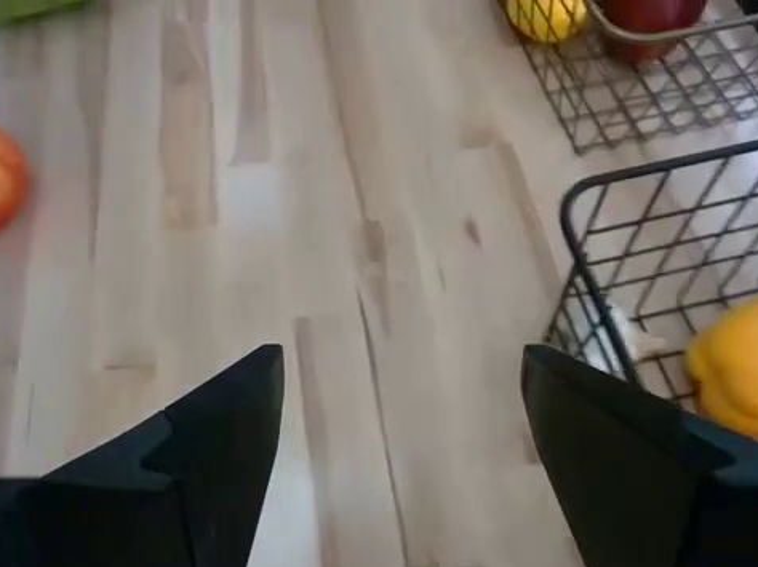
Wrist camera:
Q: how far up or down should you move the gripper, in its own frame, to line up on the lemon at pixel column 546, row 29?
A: Up: 0.099 m.
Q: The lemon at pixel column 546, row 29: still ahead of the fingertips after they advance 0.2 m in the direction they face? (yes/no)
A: Yes.
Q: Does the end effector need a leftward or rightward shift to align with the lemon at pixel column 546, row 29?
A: Right.
